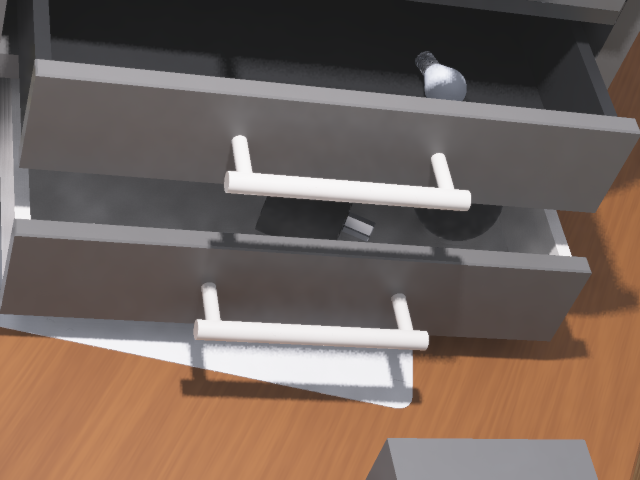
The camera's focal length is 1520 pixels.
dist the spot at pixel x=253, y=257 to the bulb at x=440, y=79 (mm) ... 159
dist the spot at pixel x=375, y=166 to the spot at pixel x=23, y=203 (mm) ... 187
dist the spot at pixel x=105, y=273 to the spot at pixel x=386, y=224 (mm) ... 208
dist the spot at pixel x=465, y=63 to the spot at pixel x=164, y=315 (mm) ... 247
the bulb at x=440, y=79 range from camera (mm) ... 875
